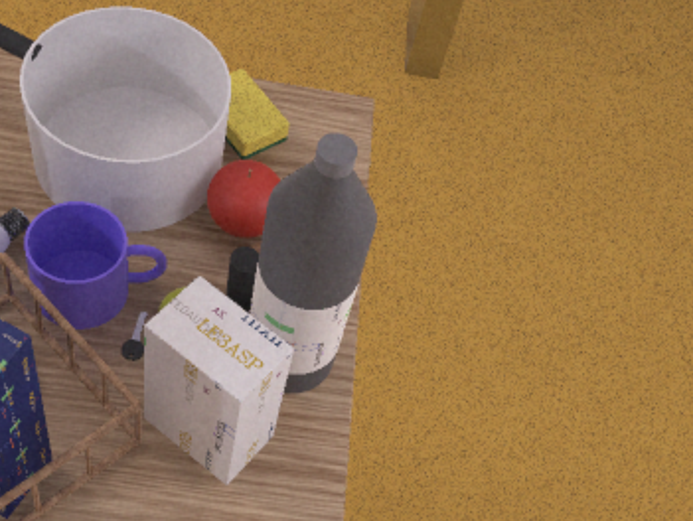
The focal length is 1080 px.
depth to the cylinder at column 241, row 277 (millimeters) ... 1007
depth to the sponge at column 253, row 119 (millimeters) ... 1173
depth to the mug at column 83, row 255 (millimeters) ... 1073
depth to the spot at column 368, row 387 (millimeters) ... 2108
depth to the pot at column 109, row 103 (millimeters) ... 1185
depth to the spot at column 261, row 99 (millimeters) ... 1190
